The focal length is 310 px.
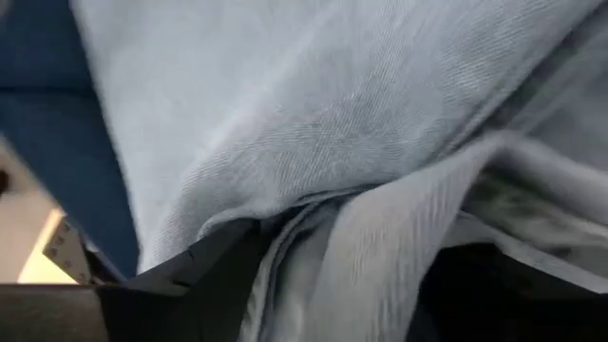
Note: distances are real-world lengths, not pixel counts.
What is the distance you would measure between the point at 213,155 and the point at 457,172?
7.4 centimetres

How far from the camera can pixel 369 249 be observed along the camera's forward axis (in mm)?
72

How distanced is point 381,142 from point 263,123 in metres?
0.04

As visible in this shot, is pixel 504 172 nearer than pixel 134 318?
No

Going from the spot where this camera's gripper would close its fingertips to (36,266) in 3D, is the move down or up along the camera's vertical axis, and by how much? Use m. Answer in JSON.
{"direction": "down", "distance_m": 0.083}

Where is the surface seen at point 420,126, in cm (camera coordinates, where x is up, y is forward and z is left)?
(1.3, 8.3, -3.1)

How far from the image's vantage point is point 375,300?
0.07 metres

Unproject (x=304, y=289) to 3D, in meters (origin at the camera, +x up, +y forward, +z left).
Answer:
(-0.034, 0.091, 0.001)

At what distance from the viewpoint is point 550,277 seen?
0.202ft

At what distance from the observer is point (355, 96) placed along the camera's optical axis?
3.44 inches

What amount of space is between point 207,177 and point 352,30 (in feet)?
0.21

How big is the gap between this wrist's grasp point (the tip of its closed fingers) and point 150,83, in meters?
0.12

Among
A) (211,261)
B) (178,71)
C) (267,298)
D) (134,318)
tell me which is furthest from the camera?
(178,71)

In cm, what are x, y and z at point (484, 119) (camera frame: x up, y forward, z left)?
(1.4, 7.9, -4.6)

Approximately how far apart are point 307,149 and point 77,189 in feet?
0.55

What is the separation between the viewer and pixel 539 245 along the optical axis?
0.08m

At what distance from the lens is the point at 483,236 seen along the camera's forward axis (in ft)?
0.26

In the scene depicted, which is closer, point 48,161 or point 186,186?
point 186,186

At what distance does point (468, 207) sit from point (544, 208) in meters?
0.02

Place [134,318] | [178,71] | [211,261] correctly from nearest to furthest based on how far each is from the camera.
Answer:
[134,318], [211,261], [178,71]

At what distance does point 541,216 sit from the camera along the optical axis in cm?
8.2

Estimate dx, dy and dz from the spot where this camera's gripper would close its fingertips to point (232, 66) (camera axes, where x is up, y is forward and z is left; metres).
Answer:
(0.063, 0.015, 0.040)

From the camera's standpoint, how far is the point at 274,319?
0.09m

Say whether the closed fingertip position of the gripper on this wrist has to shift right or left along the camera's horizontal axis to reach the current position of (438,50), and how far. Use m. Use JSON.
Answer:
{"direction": "right", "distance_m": 0.024}

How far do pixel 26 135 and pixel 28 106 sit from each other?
0.02m

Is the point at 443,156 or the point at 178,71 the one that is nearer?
the point at 443,156

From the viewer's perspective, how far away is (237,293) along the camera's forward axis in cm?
7.6
